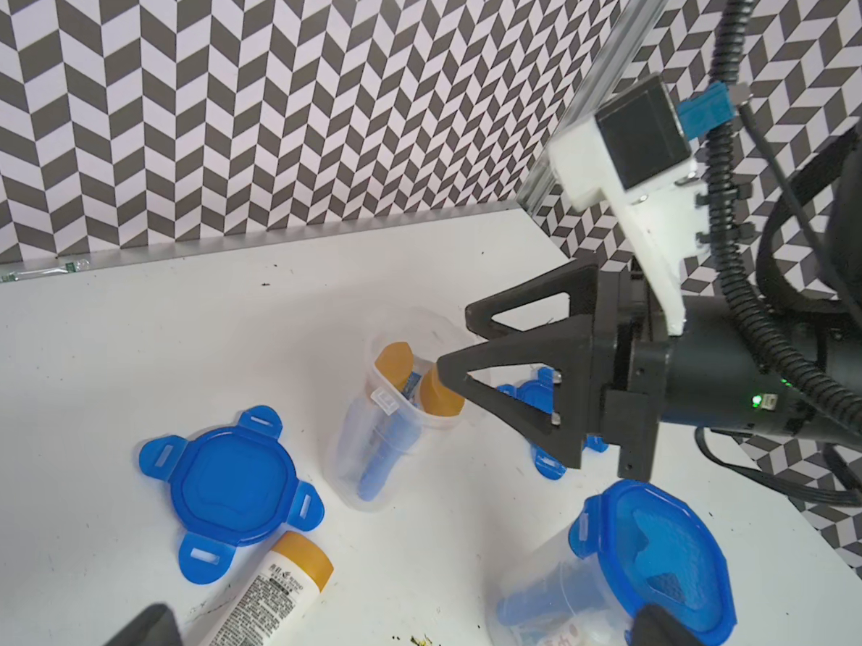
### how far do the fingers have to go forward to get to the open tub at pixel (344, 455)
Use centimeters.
21.2

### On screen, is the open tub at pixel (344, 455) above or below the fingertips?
above

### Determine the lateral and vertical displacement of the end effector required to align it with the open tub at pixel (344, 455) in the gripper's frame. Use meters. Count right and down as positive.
[-0.026, 0.136]

